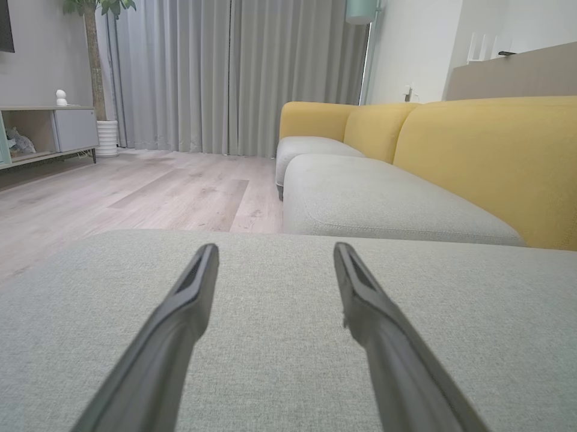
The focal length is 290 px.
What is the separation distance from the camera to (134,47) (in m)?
3.284

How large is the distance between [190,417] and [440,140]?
1.332 meters

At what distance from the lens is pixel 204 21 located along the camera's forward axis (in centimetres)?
325.5

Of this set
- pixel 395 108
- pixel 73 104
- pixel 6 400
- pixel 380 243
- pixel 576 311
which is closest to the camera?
pixel 6 400

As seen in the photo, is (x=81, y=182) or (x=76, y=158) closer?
(x=81, y=182)

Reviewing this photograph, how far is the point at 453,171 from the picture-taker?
111.6 cm

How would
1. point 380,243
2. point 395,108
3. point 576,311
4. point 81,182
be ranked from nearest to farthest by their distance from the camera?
point 576,311 < point 380,243 < point 395,108 < point 81,182

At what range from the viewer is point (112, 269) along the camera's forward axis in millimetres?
347

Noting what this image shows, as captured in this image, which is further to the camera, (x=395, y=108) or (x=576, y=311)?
(x=395, y=108)

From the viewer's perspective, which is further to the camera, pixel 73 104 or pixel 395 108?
pixel 73 104

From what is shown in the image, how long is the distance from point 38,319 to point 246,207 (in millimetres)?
1533

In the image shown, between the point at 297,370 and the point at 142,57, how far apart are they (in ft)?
13.238

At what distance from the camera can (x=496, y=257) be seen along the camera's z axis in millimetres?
457

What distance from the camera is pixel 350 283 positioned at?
0.083m

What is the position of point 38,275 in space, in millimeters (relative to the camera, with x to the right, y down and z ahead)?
(-306, 73, 333)

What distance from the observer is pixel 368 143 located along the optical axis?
210.3 centimetres

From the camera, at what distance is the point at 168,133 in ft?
11.804

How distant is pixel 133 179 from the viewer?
2175mm

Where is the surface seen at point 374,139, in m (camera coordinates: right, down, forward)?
(0.564, -0.506, 1.990)

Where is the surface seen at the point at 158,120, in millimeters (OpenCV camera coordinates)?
(-1591, -1167, 3543)

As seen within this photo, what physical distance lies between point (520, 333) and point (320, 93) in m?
3.640

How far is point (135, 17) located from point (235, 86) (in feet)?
4.297

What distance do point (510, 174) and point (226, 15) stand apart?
135.85 inches
